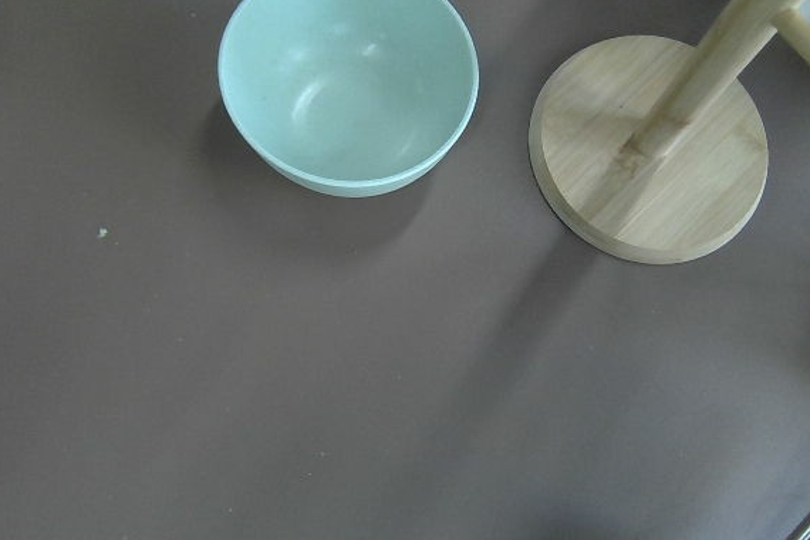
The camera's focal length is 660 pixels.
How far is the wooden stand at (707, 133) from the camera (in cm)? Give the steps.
Actual size ≈ 12.8 cm
Opposite edges: (646, 37), (755, 208)
Size in pixels = √((755 − 646)² + (208 − 37)²) = 203 px
Distance = focal length × actual size / size in pixels = 660 × 12.8 / 203 = 41.6 cm
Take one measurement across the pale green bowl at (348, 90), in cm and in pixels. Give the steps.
Actual size ≈ 13.0 cm
Opposite edges: (222, 95), (476, 95)
Size in pixels = 476 − 222 = 254 px
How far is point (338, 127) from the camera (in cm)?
38.7
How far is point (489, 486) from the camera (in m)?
0.356
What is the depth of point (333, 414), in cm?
35.7
